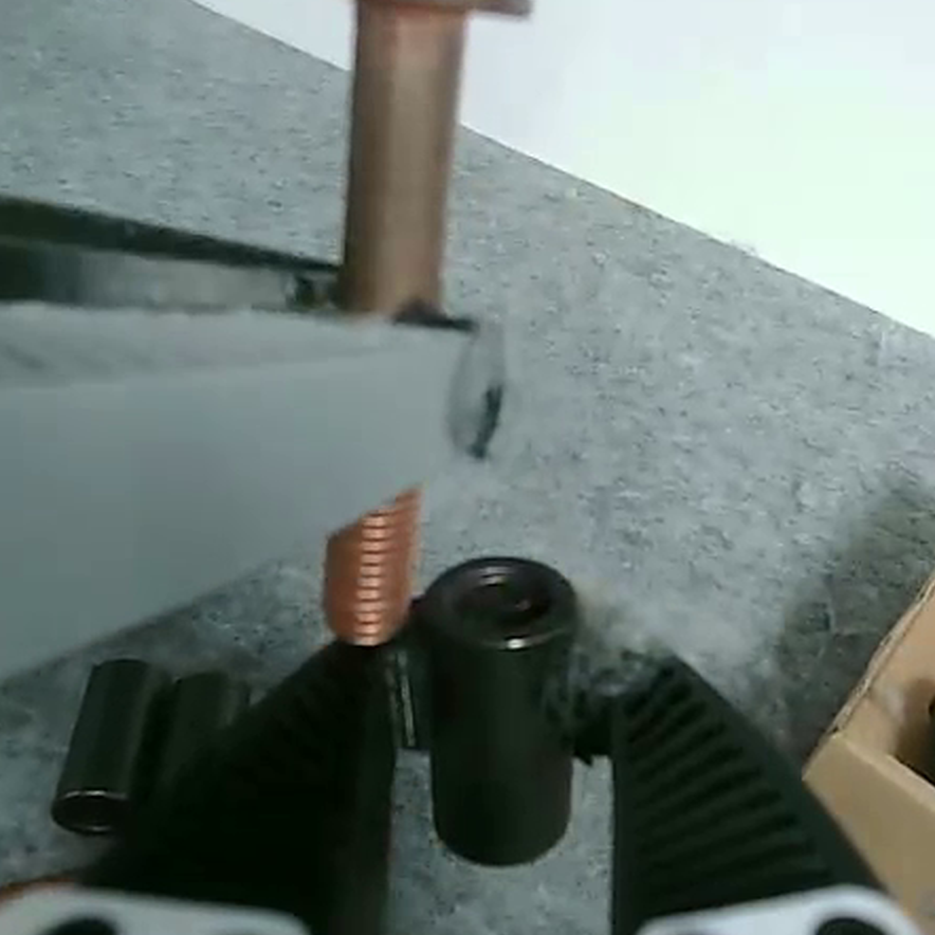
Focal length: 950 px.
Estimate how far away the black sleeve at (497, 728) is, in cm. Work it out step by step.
Physical span ≈ 3.8 cm
Edge pixels: (497, 557), (497, 866)
Span in pixels = 866 - 557 = 309 px
Distance from the camera = focal length · physical span / span in pixels = 950 · 3.8 / 309 = 11.7 cm
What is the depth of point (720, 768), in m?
0.094
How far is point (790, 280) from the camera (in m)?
0.475
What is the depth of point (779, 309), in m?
0.448
